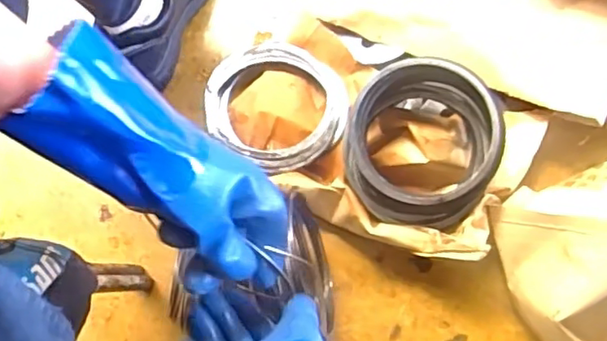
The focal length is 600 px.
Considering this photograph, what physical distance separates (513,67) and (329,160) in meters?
0.257

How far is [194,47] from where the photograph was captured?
82.4 cm

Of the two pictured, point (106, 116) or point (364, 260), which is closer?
point (106, 116)

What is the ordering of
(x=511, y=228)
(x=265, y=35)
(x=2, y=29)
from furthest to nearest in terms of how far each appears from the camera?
(x=265, y=35) > (x=511, y=228) > (x=2, y=29)

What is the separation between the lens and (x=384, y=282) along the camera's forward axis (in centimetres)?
74.6

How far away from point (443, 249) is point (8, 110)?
480 millimetres

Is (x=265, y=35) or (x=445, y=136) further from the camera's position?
(x=265, y=35)

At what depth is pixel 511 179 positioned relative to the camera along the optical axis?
0.748m

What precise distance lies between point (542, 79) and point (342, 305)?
37.2 centimetres

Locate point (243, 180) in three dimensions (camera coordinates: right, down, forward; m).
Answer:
(-0.044, 0.007, 0.446)

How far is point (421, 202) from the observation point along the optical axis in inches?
26.41

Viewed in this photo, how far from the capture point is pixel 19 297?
0.323 m

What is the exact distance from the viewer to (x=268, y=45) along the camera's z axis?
2.704ft

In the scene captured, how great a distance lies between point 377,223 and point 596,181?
10.42 inches

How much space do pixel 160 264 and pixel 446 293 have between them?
360 mm

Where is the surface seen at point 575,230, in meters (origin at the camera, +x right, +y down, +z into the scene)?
(0.285, 0.063, 0.626)

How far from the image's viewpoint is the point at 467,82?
0.682 meters

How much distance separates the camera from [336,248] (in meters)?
0.754

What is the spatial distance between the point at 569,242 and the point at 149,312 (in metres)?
0.494

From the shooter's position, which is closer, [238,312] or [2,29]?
[2,29]

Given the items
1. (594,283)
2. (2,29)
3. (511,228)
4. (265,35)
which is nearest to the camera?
(2,29)

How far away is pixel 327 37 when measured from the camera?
0.810 metres

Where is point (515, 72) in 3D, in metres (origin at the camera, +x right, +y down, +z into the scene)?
(0.264, -0.123, 0.746)
